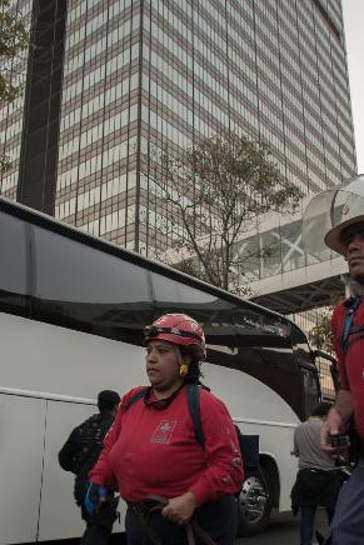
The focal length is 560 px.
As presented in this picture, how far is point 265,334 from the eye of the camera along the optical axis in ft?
30.6

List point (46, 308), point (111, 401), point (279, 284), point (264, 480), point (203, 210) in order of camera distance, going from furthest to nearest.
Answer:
point (279, 284) → point (203, 210) → point (264, 480) → point (46, 308) → point (111, 401)

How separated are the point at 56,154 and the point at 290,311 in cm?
4234

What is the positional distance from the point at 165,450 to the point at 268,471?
6878 mm

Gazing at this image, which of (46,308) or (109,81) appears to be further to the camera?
(109,81)

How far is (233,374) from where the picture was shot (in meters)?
8.30

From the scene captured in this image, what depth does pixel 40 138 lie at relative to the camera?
7302cm

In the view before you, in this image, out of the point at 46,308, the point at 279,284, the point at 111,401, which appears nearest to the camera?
the point at 111,401

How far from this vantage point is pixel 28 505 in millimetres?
5380

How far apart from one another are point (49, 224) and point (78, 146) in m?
62.5

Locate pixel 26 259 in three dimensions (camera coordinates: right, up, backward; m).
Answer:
(-1.66, 0.11, -6.00)

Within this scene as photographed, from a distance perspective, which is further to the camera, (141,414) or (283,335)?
(283,335)

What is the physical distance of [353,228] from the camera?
2.38 metres

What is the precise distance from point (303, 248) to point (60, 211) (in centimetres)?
4040

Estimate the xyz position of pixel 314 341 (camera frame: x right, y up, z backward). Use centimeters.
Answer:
(642, -345, -2680)

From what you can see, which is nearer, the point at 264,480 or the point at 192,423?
the point at 192,423

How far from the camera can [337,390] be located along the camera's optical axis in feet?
8.11

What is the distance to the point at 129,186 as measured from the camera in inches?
2284

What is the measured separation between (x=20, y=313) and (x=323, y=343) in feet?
74.2

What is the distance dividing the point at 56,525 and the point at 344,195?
476cm

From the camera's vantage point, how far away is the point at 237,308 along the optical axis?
9053mm

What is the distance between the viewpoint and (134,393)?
2.90m

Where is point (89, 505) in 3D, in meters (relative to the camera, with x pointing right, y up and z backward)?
(-0.49, -1.24, -2.80)
